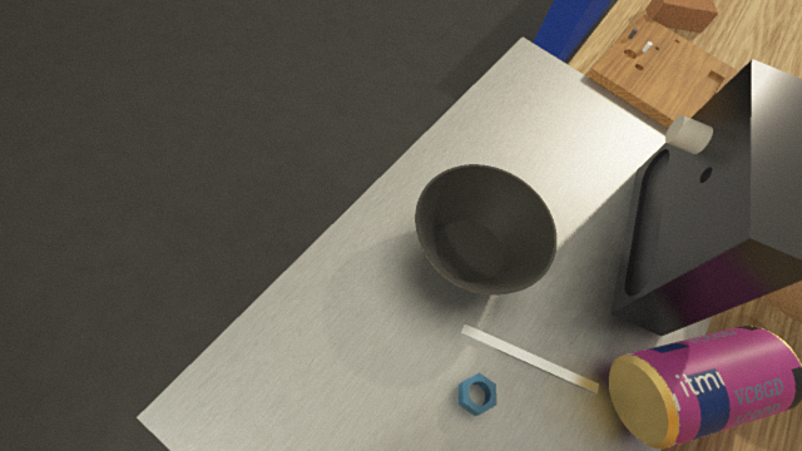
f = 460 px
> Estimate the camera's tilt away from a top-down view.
~29 deg
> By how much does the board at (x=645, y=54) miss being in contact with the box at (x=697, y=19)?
~11 mm
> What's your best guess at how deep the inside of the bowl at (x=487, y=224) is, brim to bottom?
~49 mm
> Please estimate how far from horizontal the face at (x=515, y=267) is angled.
~59 deg
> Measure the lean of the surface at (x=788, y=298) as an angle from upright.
~25 deg
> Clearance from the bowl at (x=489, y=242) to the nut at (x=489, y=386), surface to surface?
~59 mm
